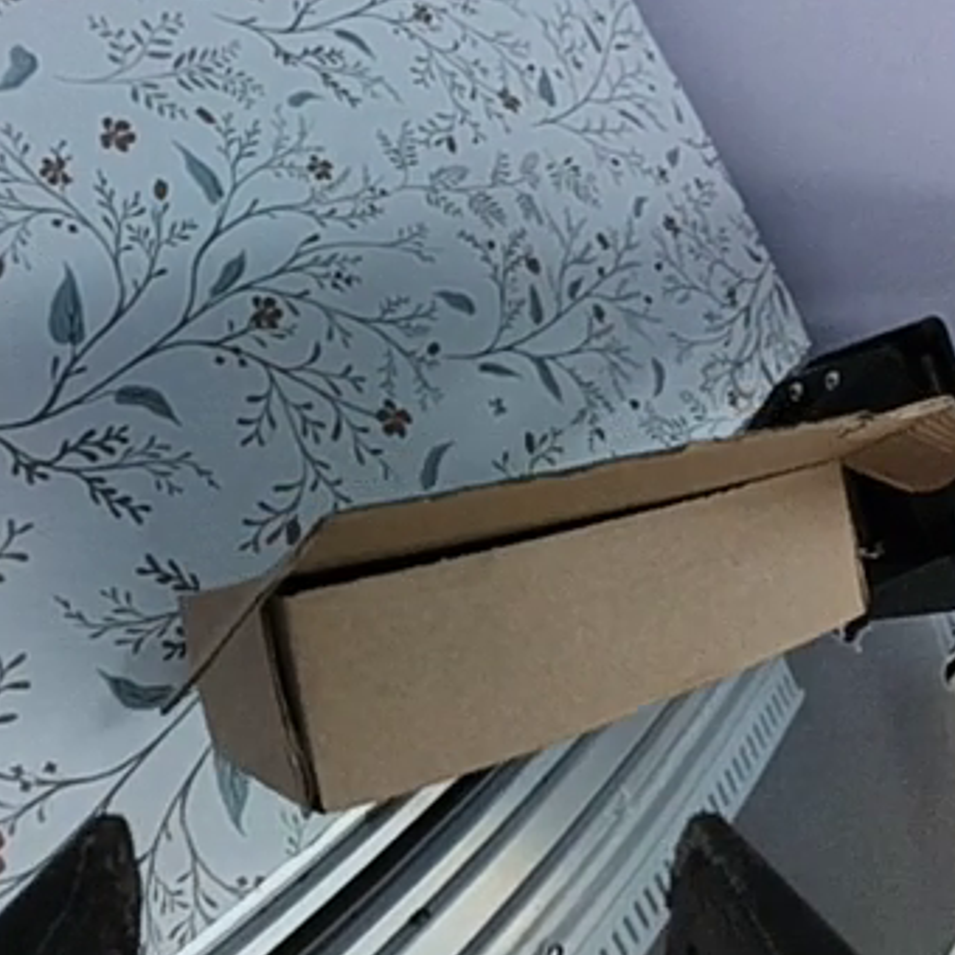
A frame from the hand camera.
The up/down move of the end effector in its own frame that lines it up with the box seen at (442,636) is 5.2 centimeters down.
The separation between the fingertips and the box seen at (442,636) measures 11.4 centimeters.
